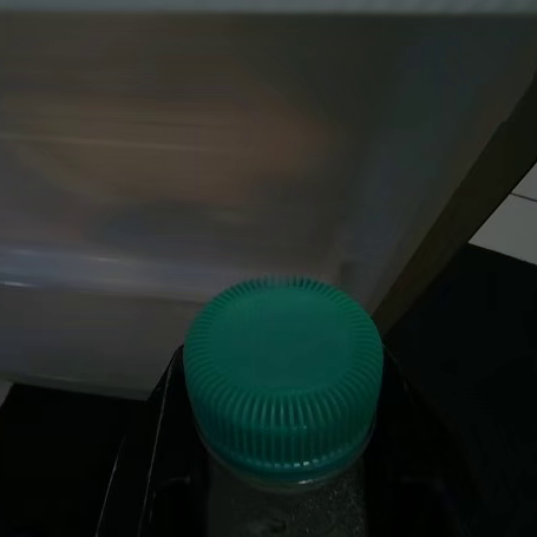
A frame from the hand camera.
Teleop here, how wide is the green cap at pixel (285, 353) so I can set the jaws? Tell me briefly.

0.029 m, roughly.

